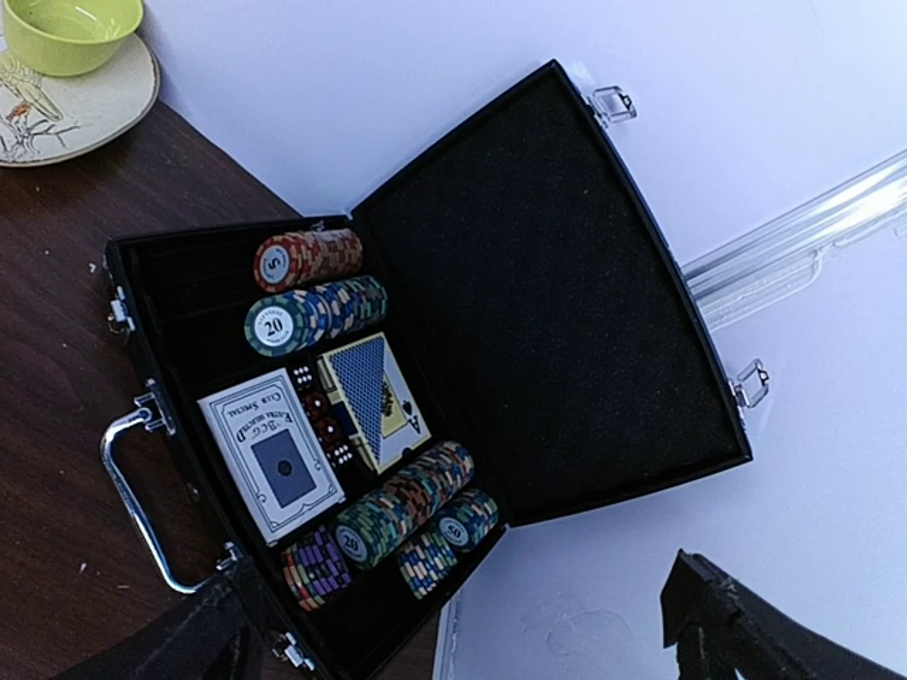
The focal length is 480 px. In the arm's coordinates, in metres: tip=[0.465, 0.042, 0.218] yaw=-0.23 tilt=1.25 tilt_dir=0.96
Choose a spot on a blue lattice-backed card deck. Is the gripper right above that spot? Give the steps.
Blue lattice-backed card deck: at (373, 403)
Spot straight below the gripper: (188, 601)
Offset right in the picture ≈ 0.092 m
Offset up in the picture ≈ 0.155 m
Picture right, in the arm's axes = (cos(yaw), sin(yaw)) = (cos(-0.23), sin(-0.23)) = (0.974, -0.228)
Picture up, in the arm's axes = (-sin(yaw), cos(yaw)) = (0.228, 0.974)
Move = offset right × picture right + offset up × picture up = 0.092 × (0.974, -0.228) + 0.155 × (0.228, 0.974) = (0.125, 0.130) m
Goal = tip + move = (0.465, 0.042) + (0.125, 0.130) = (0.590, 0.172) m
Distance to move = √(0.125² + 0.130²) = 0.180 m
Lined up (within 0.02 m)? 0.180 ≥ 0.02, so no
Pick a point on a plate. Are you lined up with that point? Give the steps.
Plate: at (89, 119)
Spot straight below the gripper: (188, 601)
Offset right in the picture ≈ -0.183 m
Offset up in the picture ≈ 0.256 m
Picture right, in the arm's axes = (cos(yaw), sin(yaw)) = (cos(-0.23), sin(-0.23)) = (0.974, -0.228)
Picture up, in the arm's axes = (-sin(yaw), cos(yaw)) = (0.228, 0.974)
Move = offset right × picture right + offset up × picture up = -0.183 × (0.974, -0.228) + 0.256 × (0.228, 0.974) = (-0.120, 0.291) m
Goal = tip + move = (0.465, 0.042) + (-0.120, 0.291) = (0.345, 0.333) m
Distance to move = √((-0.120)² + 0.291²) = 0.315 m
Lined up (within 0.02 m)? 0.315 ≥ 0.02, so no
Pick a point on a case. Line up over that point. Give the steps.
Case: at (549, 340)
Spot straight below the gripper: (188, 601)
Offset right in the picture ≈ 0.162 m
Offset up in the picture ≈ 0.192 m
Picture right, in the arm's axes = (cos(yaw), sin(yaw)) = (cos(-0.23), sin(-0.23)) = (0.974, -0.228)
Picture up, in the arm's axes = (-sin(yaw), cos(yaw)) = (0.228, 0.974)
Move = offset right × picture right + offset up × picture up = 0.162 × (0.974, -0.228) + 0.192 × (0.228, 0.974) = (0.202, 0.150) m
Goal = tip + move = (0.465, 0.042) + (0.202, 0.150) = (0.667, 0.192) m
Distance to move = √(0.202² + 0.150²) = 0.252 m
Already lined up (within 0.02 m)? 0.252 ≥ 0.02, so no
